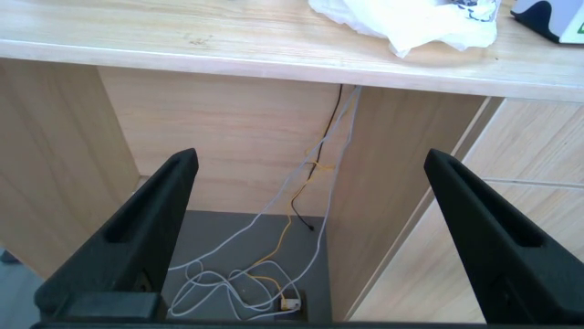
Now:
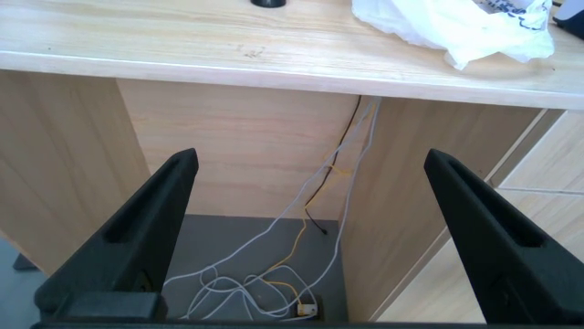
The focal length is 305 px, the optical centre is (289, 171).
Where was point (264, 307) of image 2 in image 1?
[247, 301]
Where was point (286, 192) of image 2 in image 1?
[271, 187]
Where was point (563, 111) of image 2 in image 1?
[502, 98]
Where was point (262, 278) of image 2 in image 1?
[247, 272]
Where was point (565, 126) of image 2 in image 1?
[507, 114]
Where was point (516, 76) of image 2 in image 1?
[457, 64]
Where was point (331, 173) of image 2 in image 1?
[315, 169]
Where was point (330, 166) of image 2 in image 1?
[314, 162]
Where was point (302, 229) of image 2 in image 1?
[287, 225]
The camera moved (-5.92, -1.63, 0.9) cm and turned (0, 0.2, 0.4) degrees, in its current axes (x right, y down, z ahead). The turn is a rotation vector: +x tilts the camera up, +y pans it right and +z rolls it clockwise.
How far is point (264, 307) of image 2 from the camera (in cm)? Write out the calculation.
Same point in image 1: (247, 301)
Lens distortion: small
With the camera's turn undone = (247, 301) rotated by (0, -0.2, -0.4) degrees = (247, 301)
Shift in x = 247 - 264 = -17 px
Pixels from centre = 247 - 289 = -42 px
Depth = (focal length · move right - pixels from centre · move ahead) / shift = (305 · (-5.92) - (-42) · 0.9) / (-17) = (-1805.6 - (-37.8)) / (-17) = -1767.8 / (-17) = 104.0 cm
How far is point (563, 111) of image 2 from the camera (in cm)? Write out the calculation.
Same point in image 1: (502, 98)
Lens distortion: small
With the camera's turn undone = (502, 98) rotated by (0, -0.2, -0.4) degrees = (500, 97)
Shift in x = 500 - 563 = -63 px
Pixels from centre = 500 - 289 = 211 px
Depth = (focal length · move right - pixels from centre · move ahead) / shift = (305 · (-5.92) - 211 · 0.9) / (-63) = (-1805.6 - 189.9) / (-63) = -1995.5 / (-63) = 31.7 cm
